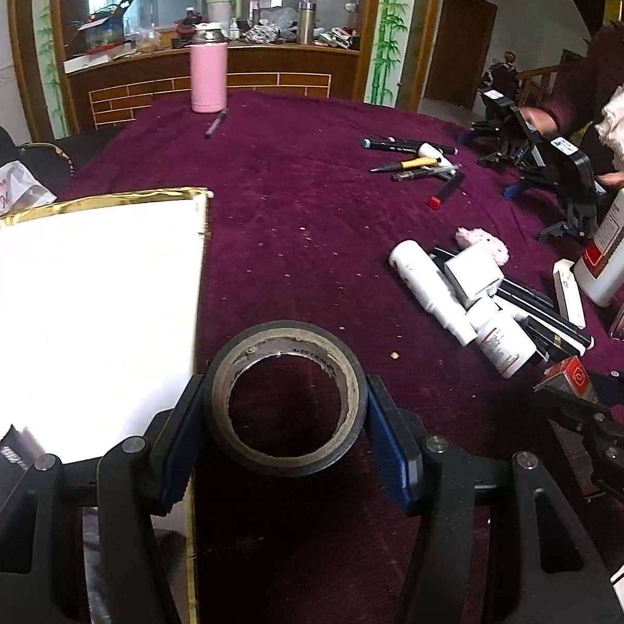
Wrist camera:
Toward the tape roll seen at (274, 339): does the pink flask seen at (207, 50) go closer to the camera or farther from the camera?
closer
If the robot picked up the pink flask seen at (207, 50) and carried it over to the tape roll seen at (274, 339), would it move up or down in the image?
down
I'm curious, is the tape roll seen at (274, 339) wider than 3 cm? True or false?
true
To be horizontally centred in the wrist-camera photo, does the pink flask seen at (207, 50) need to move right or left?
right
